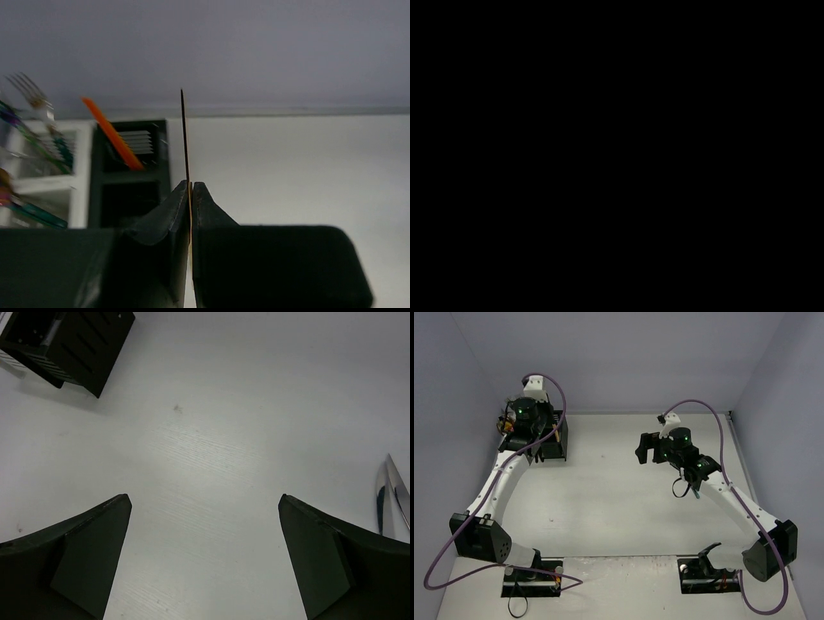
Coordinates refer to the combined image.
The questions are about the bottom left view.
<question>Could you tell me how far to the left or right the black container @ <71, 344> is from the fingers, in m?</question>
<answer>0.210 m left</answer>
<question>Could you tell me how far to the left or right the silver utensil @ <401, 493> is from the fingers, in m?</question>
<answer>0.259 m right</answer>
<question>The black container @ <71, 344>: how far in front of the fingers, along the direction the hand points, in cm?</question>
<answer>31.8 cm</answer>
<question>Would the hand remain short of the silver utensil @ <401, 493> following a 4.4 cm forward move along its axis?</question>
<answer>yes</answer>
